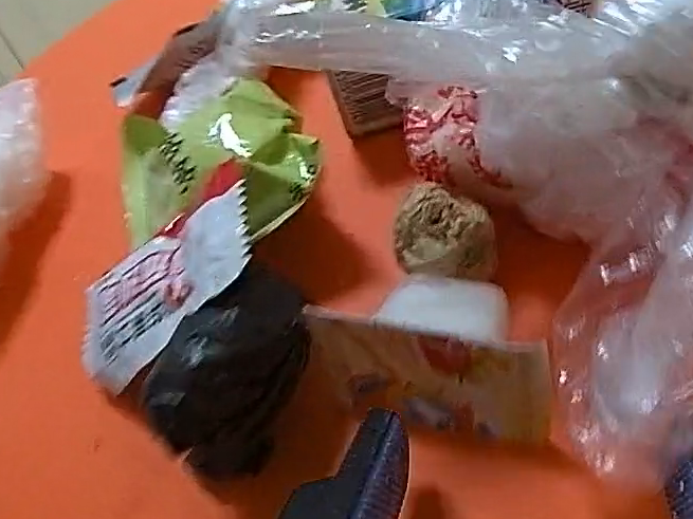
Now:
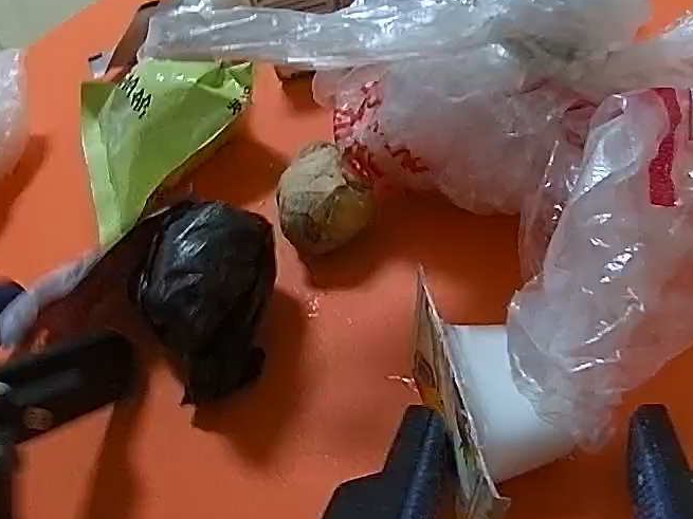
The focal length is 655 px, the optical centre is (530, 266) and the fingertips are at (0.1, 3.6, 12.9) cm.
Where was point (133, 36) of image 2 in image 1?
[170, 61]
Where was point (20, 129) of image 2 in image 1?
[40, 172]
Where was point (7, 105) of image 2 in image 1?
[23, 147]
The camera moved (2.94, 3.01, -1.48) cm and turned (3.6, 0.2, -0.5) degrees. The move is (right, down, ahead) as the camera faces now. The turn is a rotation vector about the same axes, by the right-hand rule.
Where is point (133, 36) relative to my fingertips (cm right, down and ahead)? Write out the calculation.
Same point in image 1: (170, 61)
Lens distortion: too large to triangulate
Depth ~ 20.0 cm
Right of the camera ~ -14.8 cm
Down from the camera ~ -8.6 cm
Offset = (right, down, depth) - fingertips = (-14.8, -8.6, 20.0) - (0.1, 3.6, 12.9) = (-14.9, -12.2, 7.1) cm
If I closed now, would that point be between the fingertips? no
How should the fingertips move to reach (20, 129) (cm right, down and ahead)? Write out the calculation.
Same point in image 1: (40, 172)
Lens distortion: too large to triangulate
Depth ~ 19.3 cm
Right of the camera ~ -19.8 cm
Down from the camera ~ -5.3 cm
Offset = (right, down, depth) - fingertips = (-19.8, -5.3, 19.3) - (0.1, 3.6, 12.9) = (-19.9, -8.9, 6.4) cm
If I closed now, would that point be between the fingertips? no
